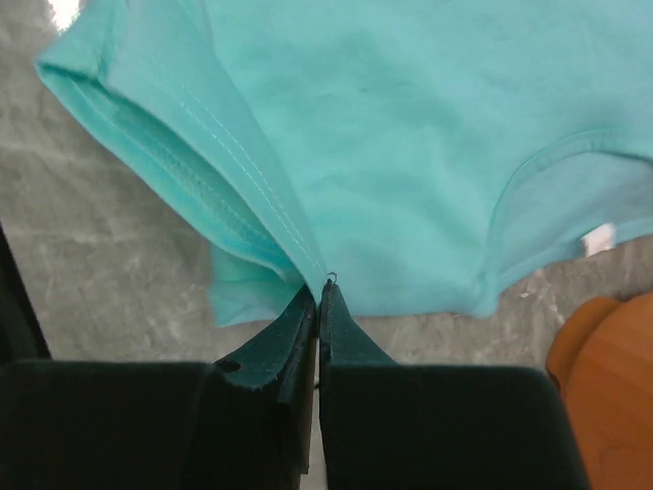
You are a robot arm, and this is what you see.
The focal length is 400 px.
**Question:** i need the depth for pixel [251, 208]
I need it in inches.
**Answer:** 6.2

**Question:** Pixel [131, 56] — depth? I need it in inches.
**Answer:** 5.7

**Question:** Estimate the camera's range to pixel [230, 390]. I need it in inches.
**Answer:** 1.6

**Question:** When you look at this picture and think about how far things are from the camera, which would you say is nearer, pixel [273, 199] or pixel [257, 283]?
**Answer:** pixel [273, 199]

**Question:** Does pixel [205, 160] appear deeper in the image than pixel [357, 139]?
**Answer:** No.

